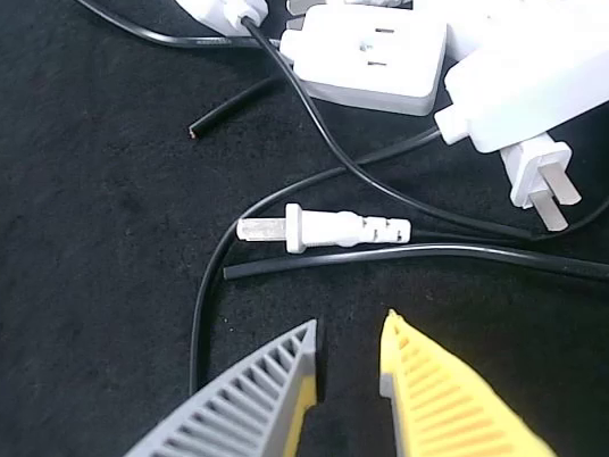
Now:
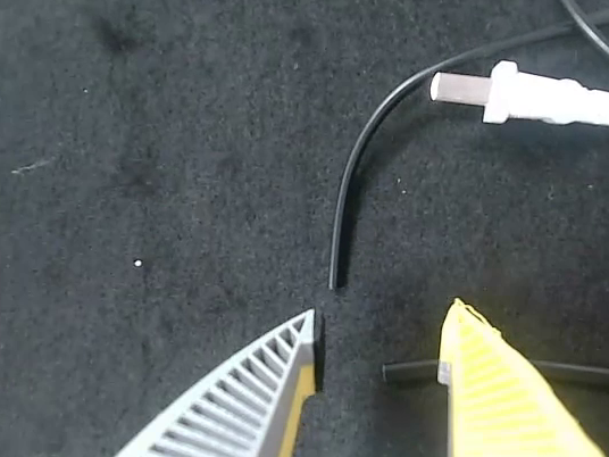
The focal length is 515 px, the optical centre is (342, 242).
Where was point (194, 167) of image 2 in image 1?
[37, 335]
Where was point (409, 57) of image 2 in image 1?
[226, 213]
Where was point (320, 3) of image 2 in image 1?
[147, 176]
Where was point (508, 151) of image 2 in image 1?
[314, 280]
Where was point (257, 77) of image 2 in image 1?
[94, 244]
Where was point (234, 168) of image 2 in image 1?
[76, 331]
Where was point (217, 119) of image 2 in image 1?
[58, 287]
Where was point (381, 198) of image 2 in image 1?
[212, 337]
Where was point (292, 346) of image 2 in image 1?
on the gripper
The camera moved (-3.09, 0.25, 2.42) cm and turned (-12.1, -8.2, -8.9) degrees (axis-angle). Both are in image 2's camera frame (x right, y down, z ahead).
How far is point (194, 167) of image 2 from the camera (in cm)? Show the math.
Same point in image 1: (37, 335)
Lens distortion: small
Corrected for the turn = (37, 335) rotated by (12.1, 8.2, 8.9) degrees = (129, 184)
Parallax in x = 129 - 194 = -65 px
Pixels from centre = 129 - 342 = -213 px
Depth = (focal length * move right - pixels from centre * move ahead) / parallax = (515 * (-3.09) - (-213) * 2.42) / (-65) = (-1591.35 - (-515.46)) / (-65) = -1075.89 / (-65) = 16.6 cm
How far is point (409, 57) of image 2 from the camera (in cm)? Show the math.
Same point in image 1: (226, 213)
Lens distortion: small
Corrected for the turn = (226, 213) rotated by (12.1, 8.2, 8.9) degrees = (313, 91)
Parallax in x = 313 - 409 = -96 px
Pixels from centre = 313 - 342 = -29 px
Depth = (focal length * move right - pixels from centre * move ahead) / parallax = (515 * (-3.09) - (-29) * 2.42) / (-96) = (-1591.35 - (-70.18)) / (-96) = -1521.17 / (-96) = 15.8 cm
